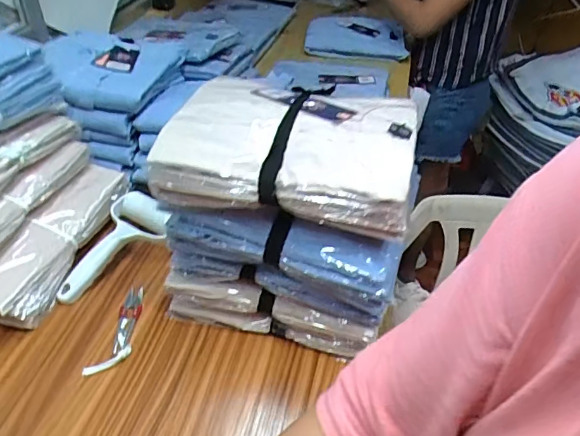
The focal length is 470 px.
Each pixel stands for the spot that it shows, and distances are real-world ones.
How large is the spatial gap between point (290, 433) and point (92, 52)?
701 mm

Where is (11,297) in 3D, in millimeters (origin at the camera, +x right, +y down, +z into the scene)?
(-316, 90, 543)

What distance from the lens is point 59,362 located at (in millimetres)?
557

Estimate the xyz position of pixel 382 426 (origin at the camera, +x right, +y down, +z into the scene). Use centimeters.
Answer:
(5.9, 13.1, 29.6)

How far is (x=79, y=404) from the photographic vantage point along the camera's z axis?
52.1 centimetres

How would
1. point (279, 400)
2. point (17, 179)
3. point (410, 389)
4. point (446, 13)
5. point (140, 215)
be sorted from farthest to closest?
point (446, 13) → point (140, 215) → point (17, 179) → point (279, 400) → point (410, 389)

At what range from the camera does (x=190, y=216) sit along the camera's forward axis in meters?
0.504

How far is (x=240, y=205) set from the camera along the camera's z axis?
0.466m

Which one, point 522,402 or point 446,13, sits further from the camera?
point 446,13

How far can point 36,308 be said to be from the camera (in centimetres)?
56.7

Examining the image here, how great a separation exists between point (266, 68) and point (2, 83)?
0.759 meters

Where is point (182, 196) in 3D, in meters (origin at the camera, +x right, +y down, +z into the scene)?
(-0.107, -0.021, 0.473)

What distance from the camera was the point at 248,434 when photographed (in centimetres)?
50.7

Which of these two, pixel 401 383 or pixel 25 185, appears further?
pixel 25 185

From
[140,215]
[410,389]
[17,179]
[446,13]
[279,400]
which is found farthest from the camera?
[446,13]

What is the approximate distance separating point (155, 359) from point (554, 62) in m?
1.726

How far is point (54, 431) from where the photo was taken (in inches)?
19.65

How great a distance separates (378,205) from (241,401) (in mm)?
279

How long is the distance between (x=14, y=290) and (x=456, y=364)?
0.505 metres

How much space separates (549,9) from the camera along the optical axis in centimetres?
174.0

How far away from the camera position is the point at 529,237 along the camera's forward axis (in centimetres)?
22.3

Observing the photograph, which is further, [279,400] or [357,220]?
[279,400]

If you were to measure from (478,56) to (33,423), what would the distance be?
122.2 centimetres
